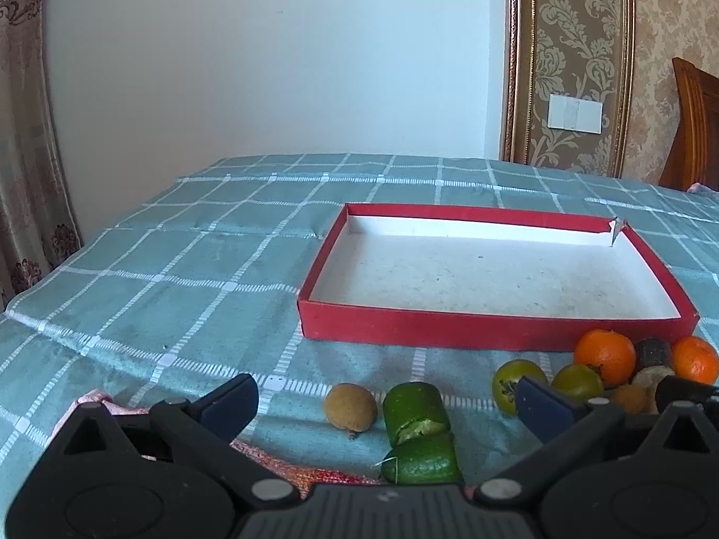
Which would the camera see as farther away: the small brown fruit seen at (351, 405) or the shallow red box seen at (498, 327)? Farther: the shallow red box
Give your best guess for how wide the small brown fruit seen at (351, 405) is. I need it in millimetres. Roughly 29 millimetres.
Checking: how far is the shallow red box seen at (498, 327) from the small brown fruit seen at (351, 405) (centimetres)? They're about 11.1 centimetres apart.
